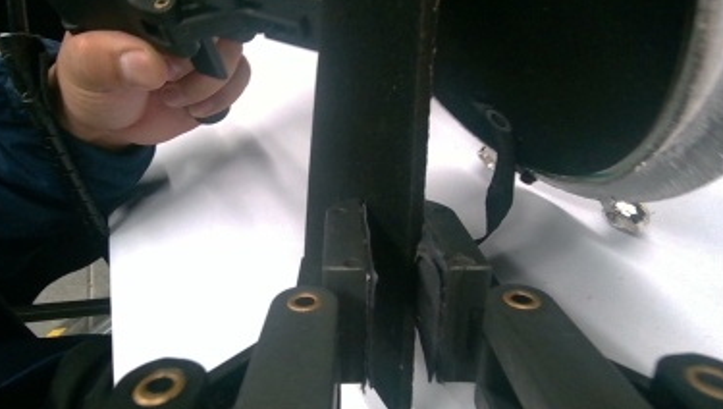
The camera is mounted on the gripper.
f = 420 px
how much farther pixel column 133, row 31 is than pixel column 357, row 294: 8.3 cm
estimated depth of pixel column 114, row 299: 22.9 cm
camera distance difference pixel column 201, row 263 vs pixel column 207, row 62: 3.7 cm
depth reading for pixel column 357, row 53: 9.8 cm
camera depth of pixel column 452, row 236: 8.4 cm
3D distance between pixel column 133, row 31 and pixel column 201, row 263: 11.6 cm
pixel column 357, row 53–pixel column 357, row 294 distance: 5.6 cm
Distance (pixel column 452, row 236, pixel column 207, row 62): 14.9 cm
